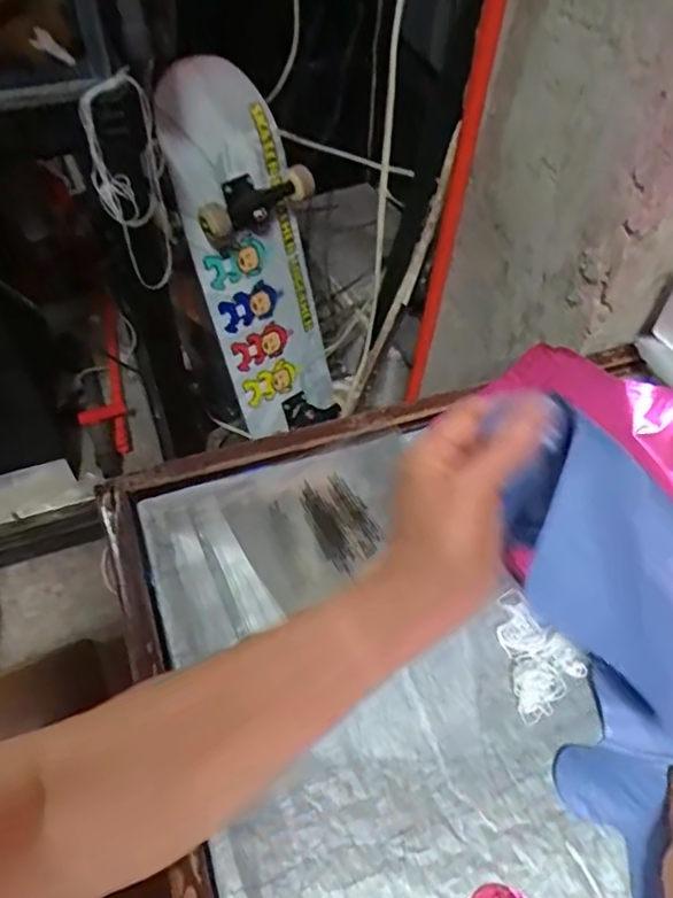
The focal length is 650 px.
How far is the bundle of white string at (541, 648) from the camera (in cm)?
44.8
